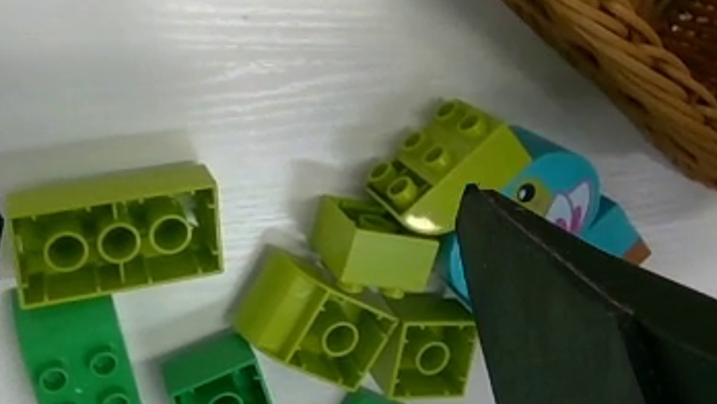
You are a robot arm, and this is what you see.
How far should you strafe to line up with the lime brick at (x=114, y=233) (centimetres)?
left 4.0
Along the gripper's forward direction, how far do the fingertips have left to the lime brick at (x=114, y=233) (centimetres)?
5.3
